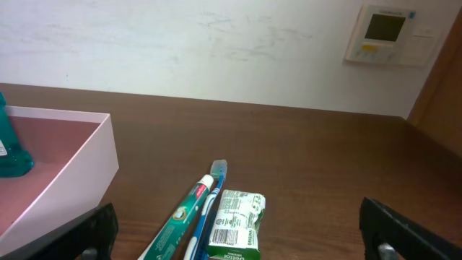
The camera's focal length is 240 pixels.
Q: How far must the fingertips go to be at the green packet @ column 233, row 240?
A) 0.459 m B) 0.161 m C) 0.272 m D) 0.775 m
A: B
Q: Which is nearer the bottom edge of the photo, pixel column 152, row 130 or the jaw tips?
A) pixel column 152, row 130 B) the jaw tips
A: B
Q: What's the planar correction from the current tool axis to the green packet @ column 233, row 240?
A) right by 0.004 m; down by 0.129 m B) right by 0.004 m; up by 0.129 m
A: A
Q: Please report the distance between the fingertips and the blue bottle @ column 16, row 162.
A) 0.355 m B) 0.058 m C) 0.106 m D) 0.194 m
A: A
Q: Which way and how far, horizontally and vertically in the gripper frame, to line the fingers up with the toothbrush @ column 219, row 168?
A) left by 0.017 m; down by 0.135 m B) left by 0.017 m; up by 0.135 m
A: A
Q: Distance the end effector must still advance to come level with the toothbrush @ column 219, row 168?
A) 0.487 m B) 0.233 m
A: B
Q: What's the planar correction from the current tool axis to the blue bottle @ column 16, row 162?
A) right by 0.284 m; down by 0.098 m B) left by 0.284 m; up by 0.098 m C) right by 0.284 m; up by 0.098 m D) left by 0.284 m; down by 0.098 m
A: D
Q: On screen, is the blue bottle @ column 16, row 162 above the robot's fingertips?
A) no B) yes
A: B
